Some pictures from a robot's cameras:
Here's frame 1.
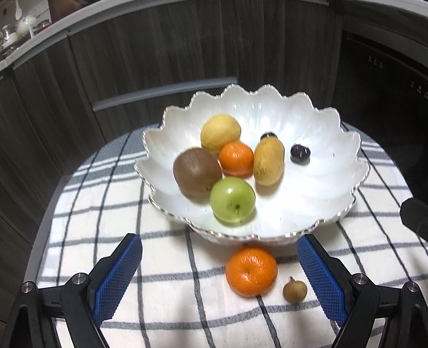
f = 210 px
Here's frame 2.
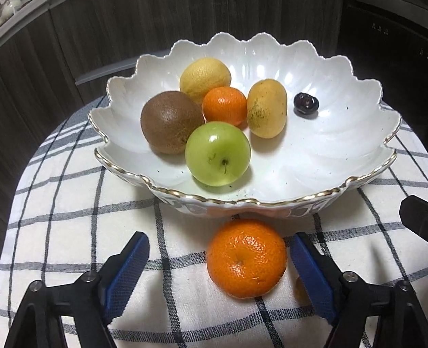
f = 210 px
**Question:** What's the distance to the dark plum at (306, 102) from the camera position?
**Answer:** 203 millimeters.

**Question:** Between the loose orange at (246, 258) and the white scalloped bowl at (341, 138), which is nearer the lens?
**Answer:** The loose orange.

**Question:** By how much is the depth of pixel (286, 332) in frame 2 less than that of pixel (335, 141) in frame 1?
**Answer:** 164 millimeters.

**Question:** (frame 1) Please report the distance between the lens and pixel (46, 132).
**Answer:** 752 millimeters.

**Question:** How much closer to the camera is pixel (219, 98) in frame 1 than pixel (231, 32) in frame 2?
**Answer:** 233 millimeters.

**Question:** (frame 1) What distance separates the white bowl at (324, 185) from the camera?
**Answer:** 244 millimeters.

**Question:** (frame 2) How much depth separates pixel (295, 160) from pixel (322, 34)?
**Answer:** 388 millimeters.

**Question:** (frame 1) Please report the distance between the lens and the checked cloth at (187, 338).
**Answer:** 149 millimeters.

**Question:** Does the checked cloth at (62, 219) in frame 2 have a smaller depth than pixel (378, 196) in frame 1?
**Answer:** Yes.

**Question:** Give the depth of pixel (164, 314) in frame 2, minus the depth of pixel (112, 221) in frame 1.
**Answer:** -140 millimeters.

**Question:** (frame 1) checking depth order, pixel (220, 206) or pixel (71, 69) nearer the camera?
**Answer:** Pixel (220, 206).

